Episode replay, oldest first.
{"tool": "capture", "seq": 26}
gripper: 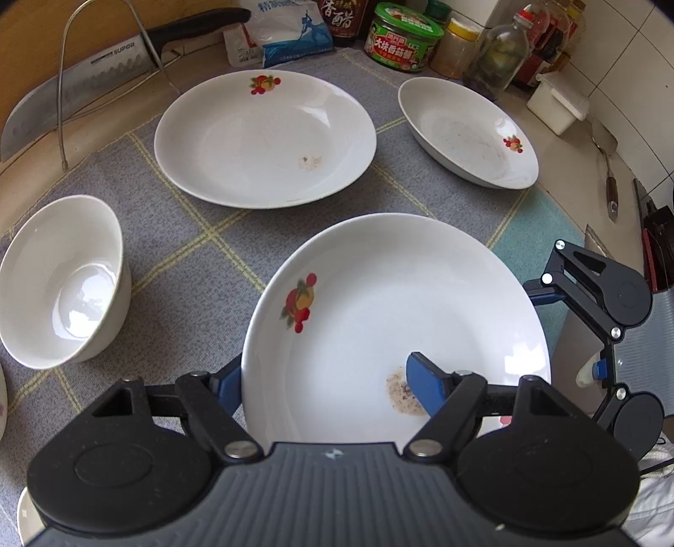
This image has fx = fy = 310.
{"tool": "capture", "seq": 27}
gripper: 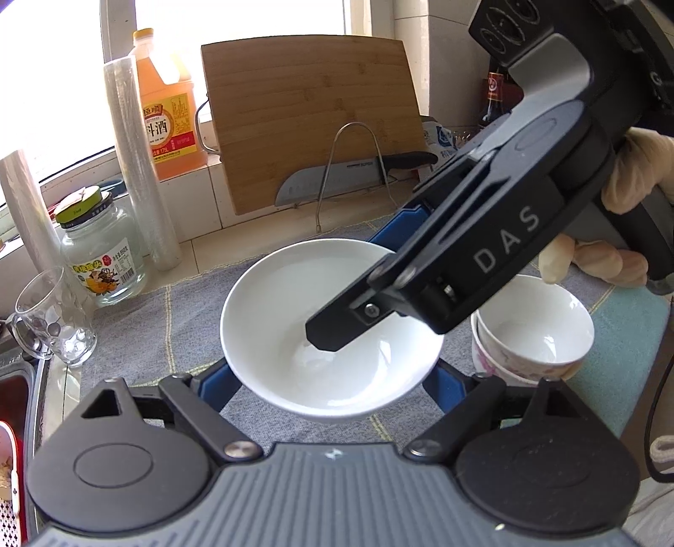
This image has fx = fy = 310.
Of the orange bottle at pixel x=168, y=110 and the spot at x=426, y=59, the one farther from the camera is the spot at x=426, y=59.
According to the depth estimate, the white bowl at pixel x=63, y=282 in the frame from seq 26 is 17.0 cm from the camera.
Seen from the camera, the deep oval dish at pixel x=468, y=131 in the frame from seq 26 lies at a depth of 32.5 cm.
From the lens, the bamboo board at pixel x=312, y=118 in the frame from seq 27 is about 40.9 cm away.
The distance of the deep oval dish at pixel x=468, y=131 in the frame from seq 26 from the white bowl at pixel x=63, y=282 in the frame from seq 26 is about 43.8 cm.
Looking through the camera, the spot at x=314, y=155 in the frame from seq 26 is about 25.5 cm away.
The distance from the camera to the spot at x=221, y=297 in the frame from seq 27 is 35.0 cm.
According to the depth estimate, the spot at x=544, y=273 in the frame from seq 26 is 17.9 cm from the camera.
